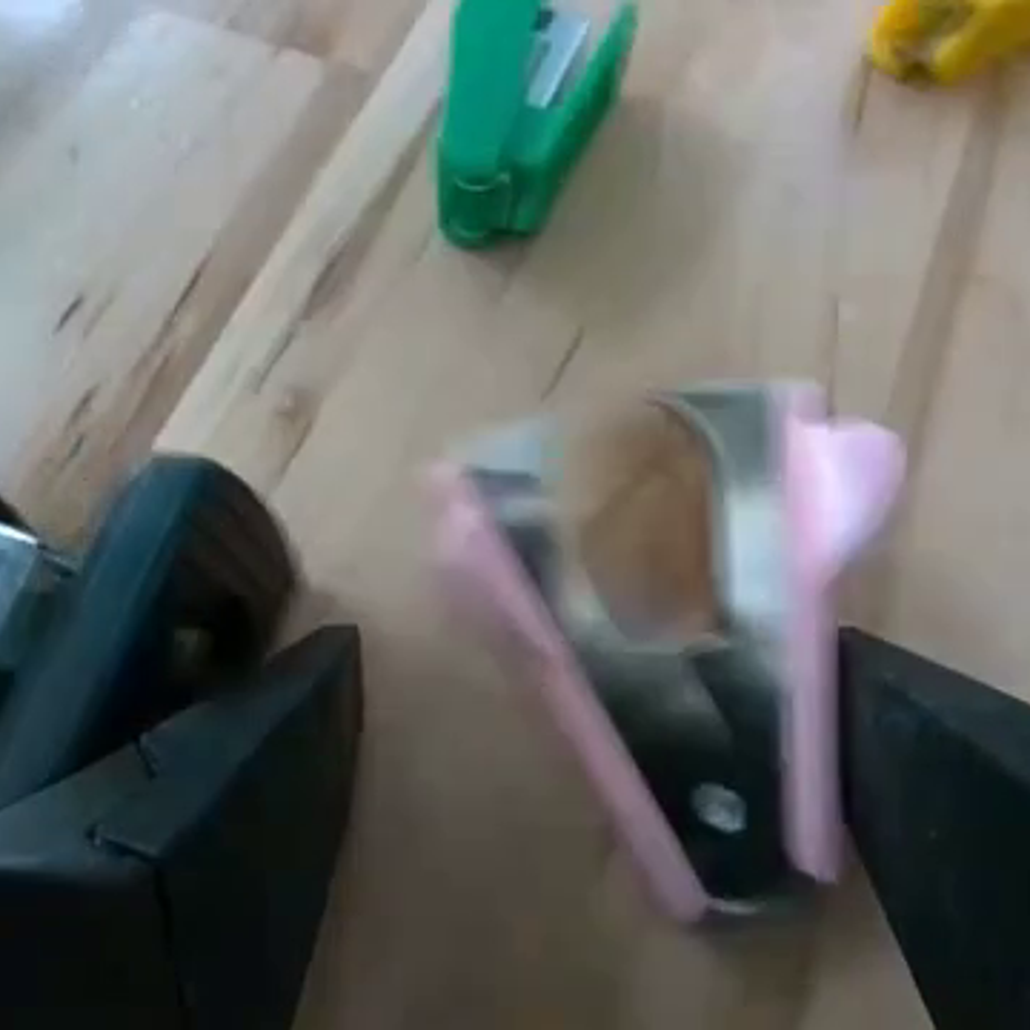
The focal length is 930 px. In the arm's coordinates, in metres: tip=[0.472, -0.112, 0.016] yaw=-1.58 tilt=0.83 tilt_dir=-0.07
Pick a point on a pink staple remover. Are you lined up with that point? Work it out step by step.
Pink staple remover: pixel (685, 656)
Going straight down, the gripper lands at: (587, 684)
Gap right in the image ≈ 0.009 m
Gap up in the image ≈ 0.000 m
Image right, in the arm's axes = (cos(yaw), sin(yaw)) = (cos(-1.58), sin(-1.58)) = (-0.009, -1.000)
Image up, in the arm's axes = (-sin(yaw), cos(yaw)) = (1.000, -0.009)
Move = gap right × image right + gap up × image up = 0.009 × (-0.009, -1.000) + 0.000 × (1.000, -0.009) = (0.000, -0.009) m
Target = tip + move = (0.472, -0.112) + (0.000, -0.009) = (0.472, -0.121) m
Distance to move = √(0.000² + (-0.009)²) = 0.009 m
Lined up (within 0.02 m)? 0.009 < 0.02, so yes
